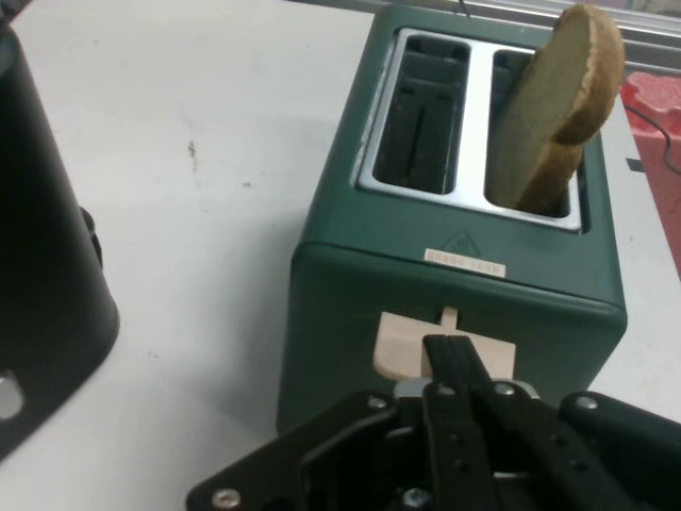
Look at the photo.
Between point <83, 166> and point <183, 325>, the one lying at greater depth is point <83, 166>.
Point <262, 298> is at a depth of 0.42 m.
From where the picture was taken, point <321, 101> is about 0.58 m away.
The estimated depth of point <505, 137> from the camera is 0.33 m.
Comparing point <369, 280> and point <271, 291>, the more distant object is point <271, 291>.
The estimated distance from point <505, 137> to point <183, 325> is 0.22 m.
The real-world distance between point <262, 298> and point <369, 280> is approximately 0.20 m.
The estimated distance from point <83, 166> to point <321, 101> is 0.21 m.
